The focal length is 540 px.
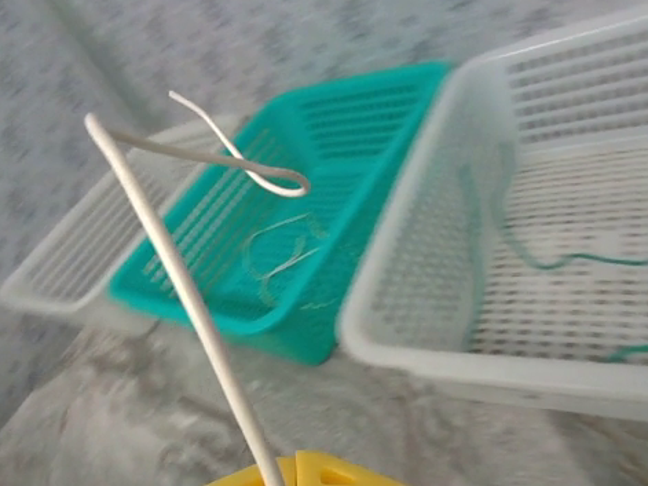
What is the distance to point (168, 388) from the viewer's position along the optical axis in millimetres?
548

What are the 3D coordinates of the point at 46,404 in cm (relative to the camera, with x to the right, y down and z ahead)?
(-34.6, 20.0, 63.4)

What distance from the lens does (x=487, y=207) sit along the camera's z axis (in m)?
0.49

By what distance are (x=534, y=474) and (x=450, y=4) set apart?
426 mm

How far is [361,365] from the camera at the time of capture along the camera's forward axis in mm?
456

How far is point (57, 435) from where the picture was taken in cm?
57.7

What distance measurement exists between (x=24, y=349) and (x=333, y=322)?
519 mm

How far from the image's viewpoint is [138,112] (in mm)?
864

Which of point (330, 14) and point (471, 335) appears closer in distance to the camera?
point (471, 335)

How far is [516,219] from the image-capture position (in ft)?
1.61

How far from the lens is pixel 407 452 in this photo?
37.9cm

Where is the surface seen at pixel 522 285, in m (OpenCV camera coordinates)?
(0.156, 0.034, 0.433)

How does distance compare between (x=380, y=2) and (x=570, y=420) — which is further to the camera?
(x=380, y=2)

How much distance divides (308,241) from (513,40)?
0.29 metres

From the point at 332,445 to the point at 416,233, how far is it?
0.579ft

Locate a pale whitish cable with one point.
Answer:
(197, 310)

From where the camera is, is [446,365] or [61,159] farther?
[61,159]

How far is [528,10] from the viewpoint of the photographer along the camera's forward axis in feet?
1.68
